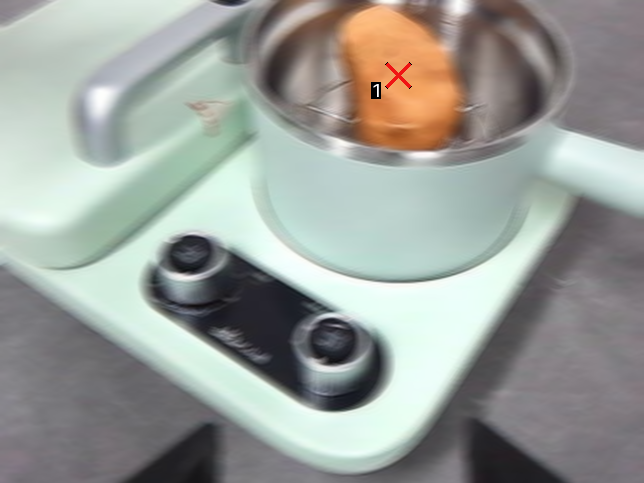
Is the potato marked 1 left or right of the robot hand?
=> right
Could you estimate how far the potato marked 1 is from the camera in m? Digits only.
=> 0.314
